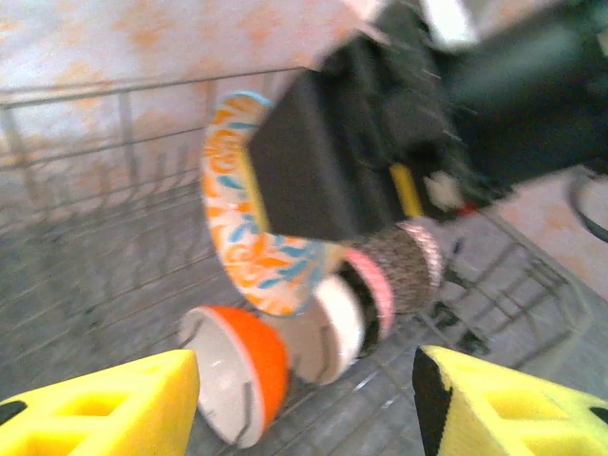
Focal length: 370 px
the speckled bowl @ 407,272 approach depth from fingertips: 25.4 centimetres
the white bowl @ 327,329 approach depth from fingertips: 17.3 centimetres
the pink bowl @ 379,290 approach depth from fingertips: 20.4 centimetres
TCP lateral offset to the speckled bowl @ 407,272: right: 10.4 centimetres
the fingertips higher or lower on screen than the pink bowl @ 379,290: lower
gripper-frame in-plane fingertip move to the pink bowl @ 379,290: right: 6.6 centimetres and down: 11.9 centimetres
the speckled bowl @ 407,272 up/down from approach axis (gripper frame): down: 13.2 centimetres
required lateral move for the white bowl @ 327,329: right
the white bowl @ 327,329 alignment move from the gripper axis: right: 1.9 centimetres and down: 13.7 centimetres
